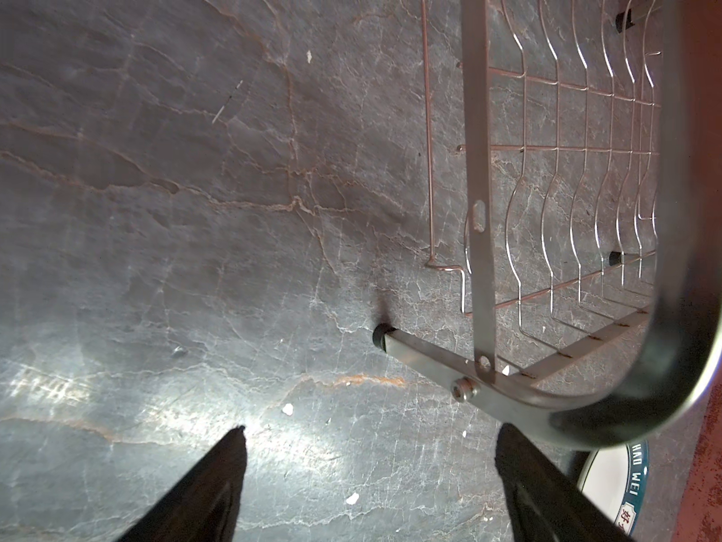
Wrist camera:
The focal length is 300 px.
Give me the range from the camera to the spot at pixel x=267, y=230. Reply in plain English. About 162 mm from the camera.
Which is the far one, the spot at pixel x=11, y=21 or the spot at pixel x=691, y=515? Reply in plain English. The spot at pixel x=691, y=515 sits farther back.
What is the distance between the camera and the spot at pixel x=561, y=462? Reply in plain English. Looks like 319 mm.
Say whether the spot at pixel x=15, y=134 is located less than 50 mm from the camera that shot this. no
